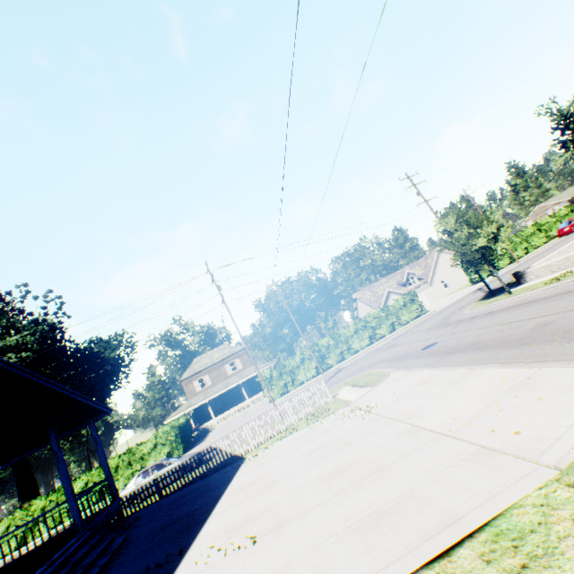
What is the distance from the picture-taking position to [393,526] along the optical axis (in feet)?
15.0

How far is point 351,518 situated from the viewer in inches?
205

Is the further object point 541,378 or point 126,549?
point 126,549

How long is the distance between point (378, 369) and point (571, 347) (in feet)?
35.3

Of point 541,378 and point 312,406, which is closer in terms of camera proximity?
point 541,378

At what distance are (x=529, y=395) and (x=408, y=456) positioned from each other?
3021 mm

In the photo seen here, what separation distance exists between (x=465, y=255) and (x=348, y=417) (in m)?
14.3

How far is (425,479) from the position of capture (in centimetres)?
540

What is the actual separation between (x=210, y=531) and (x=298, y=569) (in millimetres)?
3693

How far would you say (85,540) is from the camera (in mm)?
8898

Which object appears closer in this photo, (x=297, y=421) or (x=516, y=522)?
(x=516, y=522)

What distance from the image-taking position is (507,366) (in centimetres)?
855

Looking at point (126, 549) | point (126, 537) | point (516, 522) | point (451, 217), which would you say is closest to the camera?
point (516, 522)

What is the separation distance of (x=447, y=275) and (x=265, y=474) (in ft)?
162

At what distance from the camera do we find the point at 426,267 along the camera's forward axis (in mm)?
50625

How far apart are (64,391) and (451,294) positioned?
47.1m

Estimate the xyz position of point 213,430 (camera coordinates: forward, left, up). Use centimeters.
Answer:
(3541, 902, -1776)

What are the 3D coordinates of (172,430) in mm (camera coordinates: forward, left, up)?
(29719, 11841, -14813)

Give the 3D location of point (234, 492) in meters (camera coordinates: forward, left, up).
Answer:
(8.98, 1.64, -6.44)

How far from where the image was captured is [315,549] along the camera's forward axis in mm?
4816

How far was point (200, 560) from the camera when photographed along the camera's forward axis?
5.99m

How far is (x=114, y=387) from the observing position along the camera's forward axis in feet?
183

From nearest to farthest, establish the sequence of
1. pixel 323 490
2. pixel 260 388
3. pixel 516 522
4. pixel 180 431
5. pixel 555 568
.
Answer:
1. pixel 555 568
2. pixel 516 522
3. pixel 323 490
4. pixel 180 431
5. pixel 260 388
